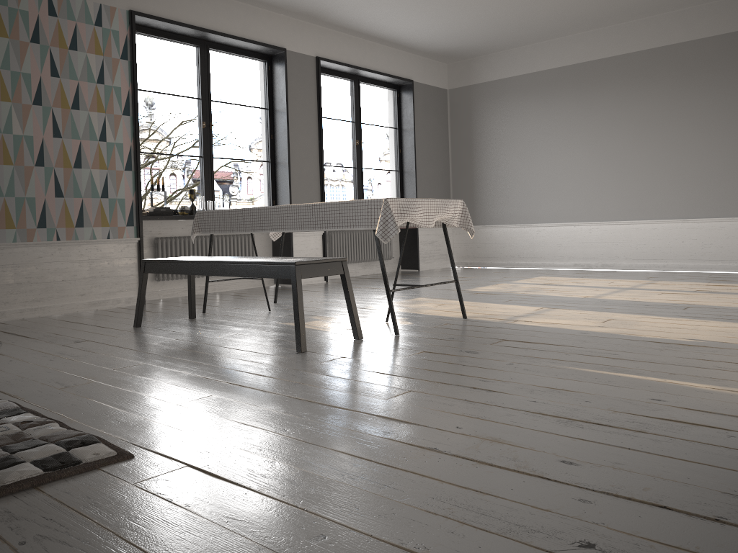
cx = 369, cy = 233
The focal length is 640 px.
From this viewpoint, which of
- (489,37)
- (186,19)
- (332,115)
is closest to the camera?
(186,19)

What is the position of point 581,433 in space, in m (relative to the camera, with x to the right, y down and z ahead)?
(0.62, 0.58, 1.86)

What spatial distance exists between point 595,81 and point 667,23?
101cm

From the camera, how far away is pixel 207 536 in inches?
51.0

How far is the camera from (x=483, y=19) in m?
7.43

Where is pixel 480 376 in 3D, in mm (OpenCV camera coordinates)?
(450, 583, 2579)

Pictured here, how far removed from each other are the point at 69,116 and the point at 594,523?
17.0 ft

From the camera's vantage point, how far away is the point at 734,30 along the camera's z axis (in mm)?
6954

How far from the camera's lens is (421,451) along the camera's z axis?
5.75 ft

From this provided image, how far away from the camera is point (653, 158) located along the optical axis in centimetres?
754

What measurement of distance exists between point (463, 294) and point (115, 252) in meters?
3.06

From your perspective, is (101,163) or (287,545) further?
(101,163)

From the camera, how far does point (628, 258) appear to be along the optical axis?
7758 mm

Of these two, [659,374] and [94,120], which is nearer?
[659,374]

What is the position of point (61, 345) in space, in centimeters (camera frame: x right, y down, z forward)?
(-176, 65, 366)

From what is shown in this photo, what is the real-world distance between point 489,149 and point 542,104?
3.14 feet

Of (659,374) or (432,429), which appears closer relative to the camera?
(432,429)

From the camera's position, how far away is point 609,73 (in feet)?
25.8

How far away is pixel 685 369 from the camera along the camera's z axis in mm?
2596

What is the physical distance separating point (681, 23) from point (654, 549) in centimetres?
746

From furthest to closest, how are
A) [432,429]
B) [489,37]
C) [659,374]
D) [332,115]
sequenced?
1. [332,115]
2. [489,37]
3. [659,374]
4. [432,429]

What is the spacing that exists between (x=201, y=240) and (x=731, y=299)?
471cm

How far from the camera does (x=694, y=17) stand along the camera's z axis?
721 cm
